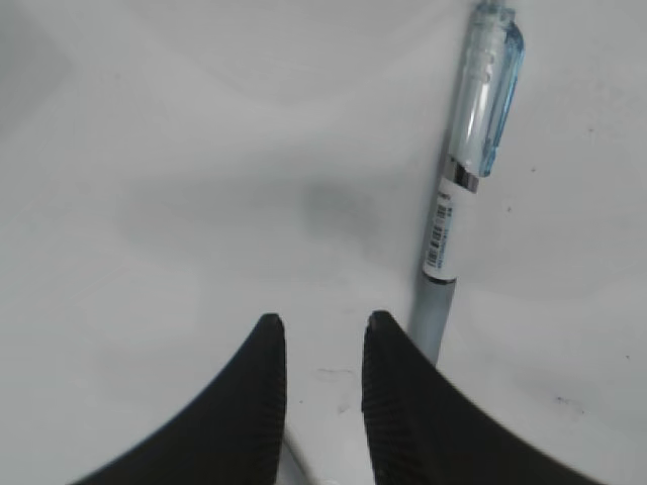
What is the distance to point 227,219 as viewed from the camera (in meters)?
0.18

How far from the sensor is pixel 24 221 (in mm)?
190

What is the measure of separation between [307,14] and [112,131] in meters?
0.08

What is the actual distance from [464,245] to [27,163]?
0.16 metres

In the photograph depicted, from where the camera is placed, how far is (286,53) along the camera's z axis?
0.515 feet

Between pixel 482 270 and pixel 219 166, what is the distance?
0.10 m

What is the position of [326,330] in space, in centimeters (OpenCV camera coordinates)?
(0.0, 4.2, 19.5)

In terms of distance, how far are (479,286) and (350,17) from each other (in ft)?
0.34

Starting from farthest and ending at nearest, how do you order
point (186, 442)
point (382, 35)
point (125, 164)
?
1. point (125, 164)
2. point (382, 35)
3. point (186, 442)

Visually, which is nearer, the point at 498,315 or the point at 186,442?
the point at 186,442

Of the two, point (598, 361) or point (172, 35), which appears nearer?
point (172, 35)

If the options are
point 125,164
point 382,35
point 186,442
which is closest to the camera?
point 186,442

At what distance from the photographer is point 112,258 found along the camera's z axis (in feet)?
0.63

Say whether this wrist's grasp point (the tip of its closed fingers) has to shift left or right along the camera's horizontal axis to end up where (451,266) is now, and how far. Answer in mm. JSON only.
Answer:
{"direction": "right", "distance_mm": 44}

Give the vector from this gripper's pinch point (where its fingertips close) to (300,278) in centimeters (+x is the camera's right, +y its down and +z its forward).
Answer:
(-0.8, -0.5, 6.6)

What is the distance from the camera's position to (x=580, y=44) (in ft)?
0.48

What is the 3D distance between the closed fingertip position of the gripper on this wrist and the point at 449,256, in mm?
64

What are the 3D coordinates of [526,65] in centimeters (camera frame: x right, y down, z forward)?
(6.1, -4.8, 15.2)

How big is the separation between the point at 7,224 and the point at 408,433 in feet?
0.60

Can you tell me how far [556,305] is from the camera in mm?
181

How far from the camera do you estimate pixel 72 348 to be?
0.694 feet

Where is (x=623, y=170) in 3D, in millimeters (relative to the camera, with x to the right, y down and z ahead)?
(95, -17, 160)

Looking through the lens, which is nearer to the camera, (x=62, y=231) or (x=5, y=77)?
(x=5, y=77)

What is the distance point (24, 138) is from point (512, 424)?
0.22m

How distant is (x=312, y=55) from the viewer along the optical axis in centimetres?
15.6

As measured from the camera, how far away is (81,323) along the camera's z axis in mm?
206

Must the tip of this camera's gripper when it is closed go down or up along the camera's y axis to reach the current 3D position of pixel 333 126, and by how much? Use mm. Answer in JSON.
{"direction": "up", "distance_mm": 58}
